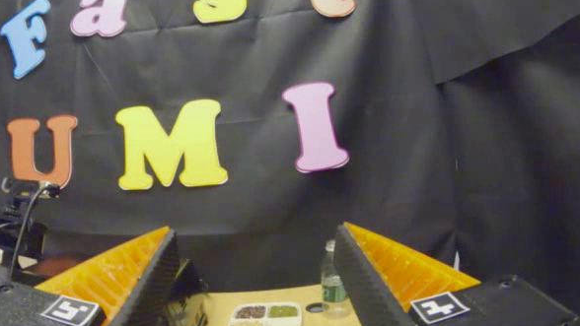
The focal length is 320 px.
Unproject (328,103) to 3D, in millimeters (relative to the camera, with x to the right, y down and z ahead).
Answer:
(124, -206, 972)

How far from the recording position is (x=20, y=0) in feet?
2.671

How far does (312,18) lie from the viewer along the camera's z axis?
99.2 centimetres

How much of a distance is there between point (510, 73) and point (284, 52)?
27.76 inches

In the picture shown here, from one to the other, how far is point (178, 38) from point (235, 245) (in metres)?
0.794

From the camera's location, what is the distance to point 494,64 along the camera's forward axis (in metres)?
0.683

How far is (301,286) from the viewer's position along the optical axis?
93.3 centimetres

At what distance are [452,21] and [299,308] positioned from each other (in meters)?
1.004

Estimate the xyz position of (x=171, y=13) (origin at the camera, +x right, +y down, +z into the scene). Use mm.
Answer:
(-417, -593, 947)

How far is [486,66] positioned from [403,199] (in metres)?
0.513

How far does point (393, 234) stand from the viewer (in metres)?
0.954

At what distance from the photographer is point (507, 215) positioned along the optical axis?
0.711m

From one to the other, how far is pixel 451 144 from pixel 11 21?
5.915 ft

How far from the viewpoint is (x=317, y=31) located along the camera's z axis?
0.995m

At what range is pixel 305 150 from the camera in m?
0.955

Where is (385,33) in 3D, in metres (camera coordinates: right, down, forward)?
(0.352, -0.498, 1.001)

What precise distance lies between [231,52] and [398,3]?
2.183 ft

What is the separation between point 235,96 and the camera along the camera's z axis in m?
0.975
